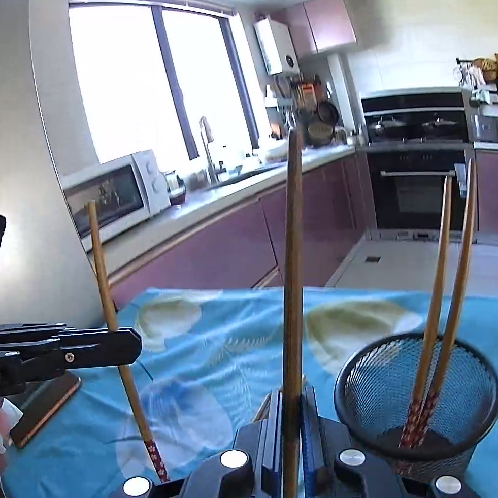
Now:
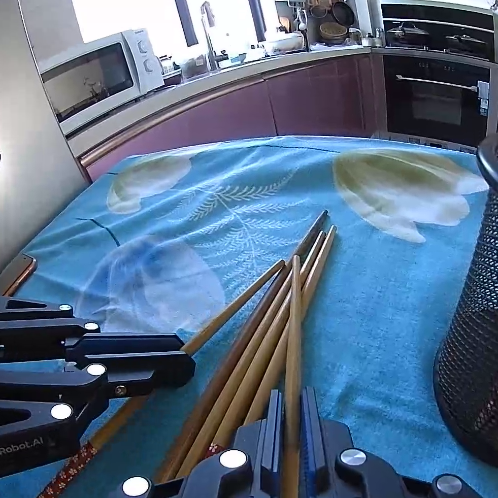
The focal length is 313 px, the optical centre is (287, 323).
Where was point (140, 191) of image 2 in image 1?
[162, 329]
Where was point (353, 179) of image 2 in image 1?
[319, 332]
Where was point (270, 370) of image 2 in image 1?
hidden
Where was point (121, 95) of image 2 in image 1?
[134, 216]
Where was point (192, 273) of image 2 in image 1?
[209, 410]
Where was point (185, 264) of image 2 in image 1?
[204, 402]
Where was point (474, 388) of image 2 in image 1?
hidden
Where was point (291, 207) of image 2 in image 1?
[275, 359]
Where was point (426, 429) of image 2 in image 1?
out of view
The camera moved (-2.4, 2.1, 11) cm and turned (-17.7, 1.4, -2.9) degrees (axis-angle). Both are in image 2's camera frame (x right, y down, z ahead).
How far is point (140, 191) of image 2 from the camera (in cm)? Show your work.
Match in image 1: (162, 329)
Lens distortion: too large to triangulate
Depth by eye ~ 31.5 cm
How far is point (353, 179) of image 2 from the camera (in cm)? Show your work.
Match in image 1: (319, 332)
Lens distortion: too large to triangulate
Depth by eye ~ 23.5 cm
